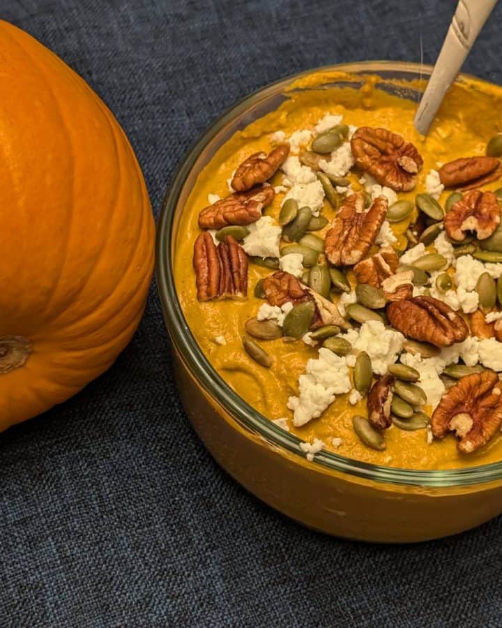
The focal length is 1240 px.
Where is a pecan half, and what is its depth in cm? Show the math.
Position in the image: (427, 321)
Opposite edges: (387, 308), (468, 333)
Size in pixels = sqrt((468 - 387)^2 + (333 - 308)^2) = 85 px
Actual size: about 2.7 cm
Depth = focal length * actual size / size in pixels = 1240 * 2.7 / 85 = 39.4 cm
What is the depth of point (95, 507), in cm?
44.0
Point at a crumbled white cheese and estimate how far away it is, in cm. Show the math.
Position in the image: (319, 386)
Opposite edges: (293, 424), (339, 356)
Size in pixels = sqrt((339 - 293)^2 + (424 - 356)^2) = 82 px
Actual size: about 2.6 cm
Depth = focal length * actual size / size in pixels = 1240 * 2.6 / 82 = 39.3 cm
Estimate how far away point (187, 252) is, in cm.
43.4
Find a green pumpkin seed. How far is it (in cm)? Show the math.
Position in the image: (362, 372)
Opposite edges: (362, 392), (363, 351)
Size in pixels = sqrt((363 - 362)^2 + (392 - 351)^2) = 41 px
Actual size: about 1.3 cm
Depth = focal length * actual size / size in pixels = 1240 * 1.3 / 41 = 39.3 cm
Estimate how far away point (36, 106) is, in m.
0.393
